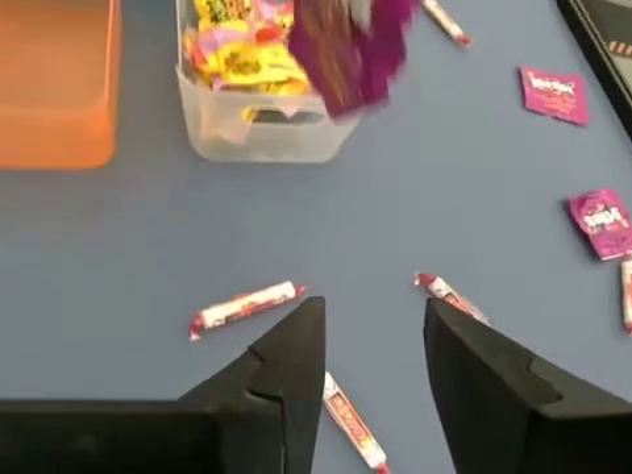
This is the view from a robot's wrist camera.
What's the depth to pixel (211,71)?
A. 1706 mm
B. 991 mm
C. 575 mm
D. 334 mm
D
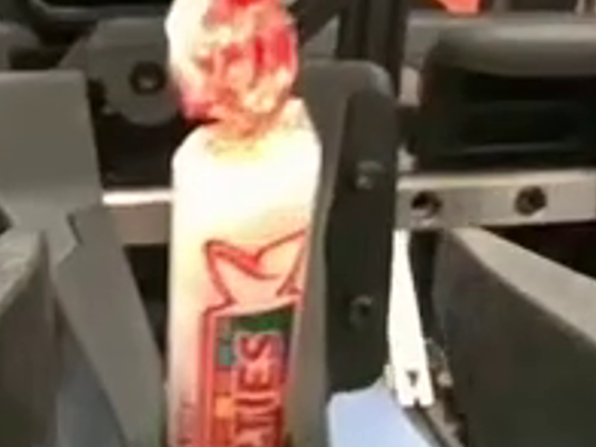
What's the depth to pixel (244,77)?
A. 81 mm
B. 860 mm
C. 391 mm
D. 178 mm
A
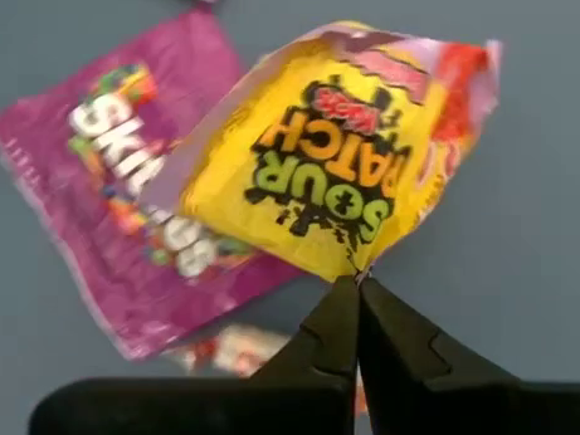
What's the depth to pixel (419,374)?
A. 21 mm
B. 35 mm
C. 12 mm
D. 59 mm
D
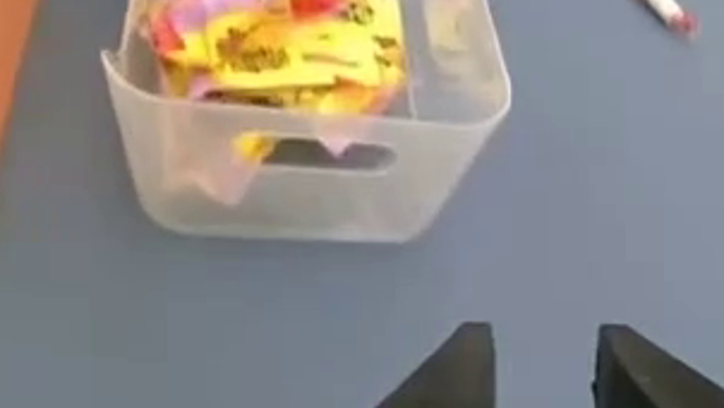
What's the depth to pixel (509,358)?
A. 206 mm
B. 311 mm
B
